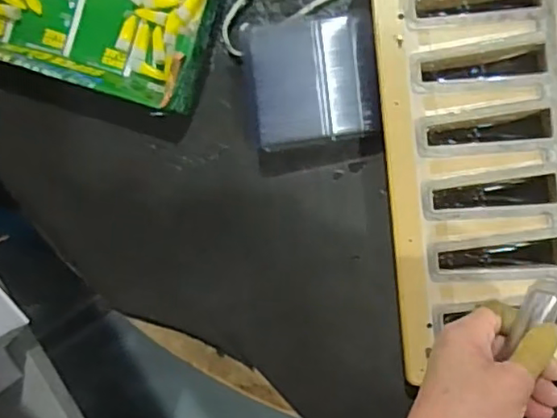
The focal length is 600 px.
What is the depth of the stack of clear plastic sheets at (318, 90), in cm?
50.2
